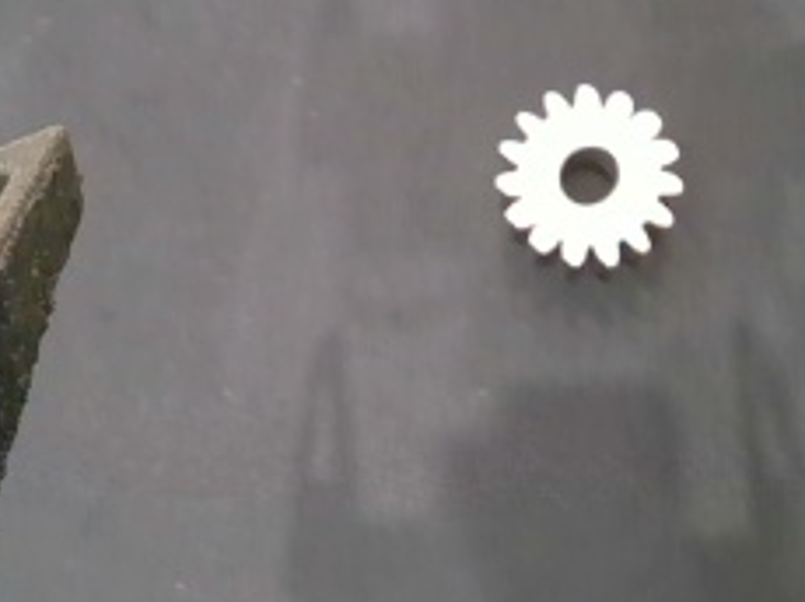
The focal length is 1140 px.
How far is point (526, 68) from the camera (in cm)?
29.7
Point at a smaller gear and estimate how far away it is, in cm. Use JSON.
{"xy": [593, 138], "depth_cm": 26.9}
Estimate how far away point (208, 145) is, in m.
0.302
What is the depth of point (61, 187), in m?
0.120
